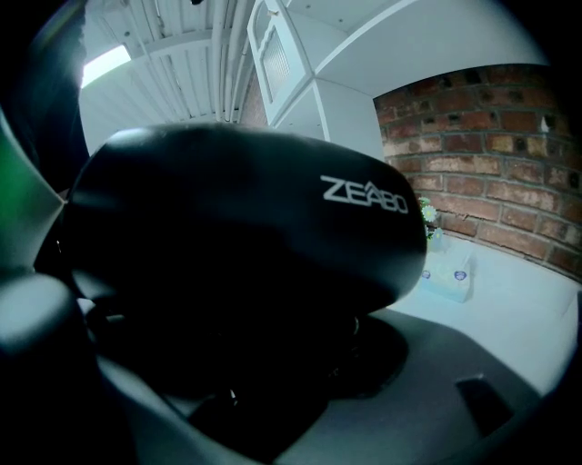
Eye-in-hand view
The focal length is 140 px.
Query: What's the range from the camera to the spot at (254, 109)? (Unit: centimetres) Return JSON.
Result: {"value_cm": 137.5}
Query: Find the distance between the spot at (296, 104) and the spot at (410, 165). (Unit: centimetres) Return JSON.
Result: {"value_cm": 40.9}
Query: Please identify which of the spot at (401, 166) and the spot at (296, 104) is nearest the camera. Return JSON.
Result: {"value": "spot at (296, 104)"}
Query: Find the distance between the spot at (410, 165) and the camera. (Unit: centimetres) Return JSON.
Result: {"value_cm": 34.4}
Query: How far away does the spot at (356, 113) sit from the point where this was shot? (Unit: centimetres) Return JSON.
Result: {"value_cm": 27.8}
